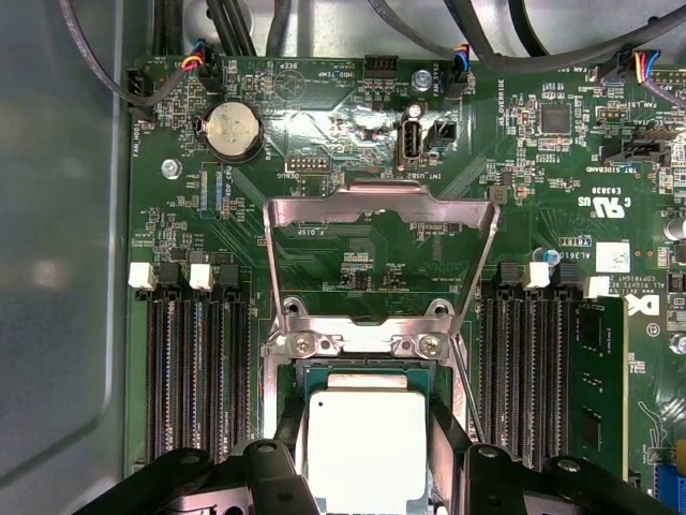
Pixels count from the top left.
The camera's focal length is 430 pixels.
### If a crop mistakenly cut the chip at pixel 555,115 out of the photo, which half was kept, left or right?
left

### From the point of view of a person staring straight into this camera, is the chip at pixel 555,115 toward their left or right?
left

